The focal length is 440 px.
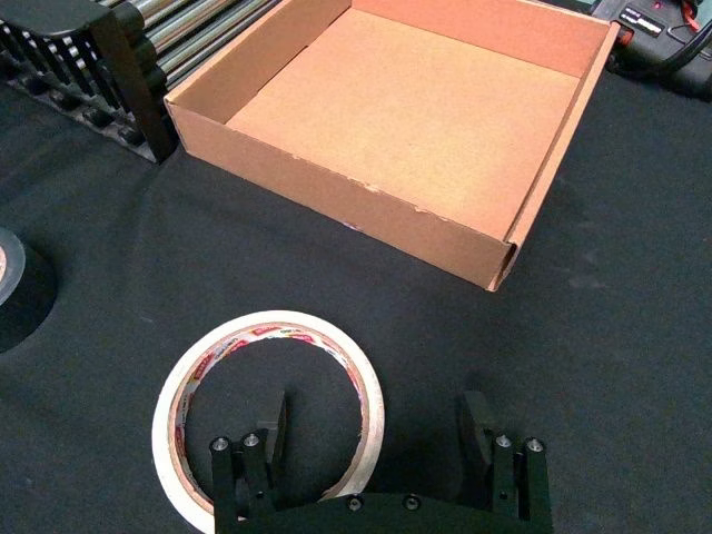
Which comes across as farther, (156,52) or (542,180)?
(156,52)

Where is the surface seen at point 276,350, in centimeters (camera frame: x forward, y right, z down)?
(19.8, -3.7, 3.5)

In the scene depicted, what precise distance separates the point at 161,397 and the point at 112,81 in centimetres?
15.5

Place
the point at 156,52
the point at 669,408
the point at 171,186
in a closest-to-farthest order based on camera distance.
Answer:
the point at 669,408
the point at 156,52
the point at 171,186

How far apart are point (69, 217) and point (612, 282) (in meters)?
0.289

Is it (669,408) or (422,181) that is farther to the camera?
(422,181)

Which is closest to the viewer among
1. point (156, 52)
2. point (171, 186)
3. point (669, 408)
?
point (669, 408)

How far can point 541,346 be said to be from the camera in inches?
7.82

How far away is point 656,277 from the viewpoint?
217 millimetres

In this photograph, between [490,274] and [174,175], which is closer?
[490,274]

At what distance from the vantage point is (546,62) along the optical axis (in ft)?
1.005

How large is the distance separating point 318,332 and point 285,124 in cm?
14.9

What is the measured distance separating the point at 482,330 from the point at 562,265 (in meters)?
0.059

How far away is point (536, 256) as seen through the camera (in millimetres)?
225

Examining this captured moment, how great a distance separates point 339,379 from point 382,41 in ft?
0.851

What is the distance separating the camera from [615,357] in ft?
0.641

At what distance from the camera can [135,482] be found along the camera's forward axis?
170 mm

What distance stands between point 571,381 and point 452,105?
7.37 inches

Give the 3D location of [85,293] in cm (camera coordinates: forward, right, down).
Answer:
(21.5, -13.5, 1.0)

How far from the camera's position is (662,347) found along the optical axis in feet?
0.649

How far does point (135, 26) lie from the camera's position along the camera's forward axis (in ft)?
0.687

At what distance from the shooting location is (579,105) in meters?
0.225

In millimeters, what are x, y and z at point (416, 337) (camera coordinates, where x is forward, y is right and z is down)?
(201, 26, 29)
